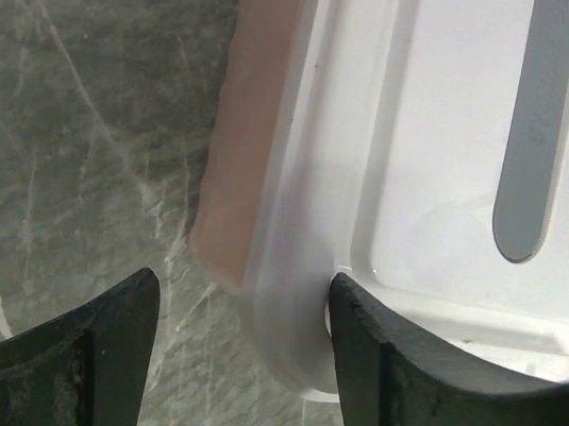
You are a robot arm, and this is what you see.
- Is a white lid in the frame? Answer yes or no.
- Yes
- I want to know how far the spot at pixel [5, 187] is from the camera. Report lengths in centimeters.
- 23 centimetres
- Report the point-to-point distance between the spot at pixel [16, 164] and the spot at pixel [289, 143]. Report lengths in centimeters.
- 16 centimetres
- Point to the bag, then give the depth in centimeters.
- Not in the image
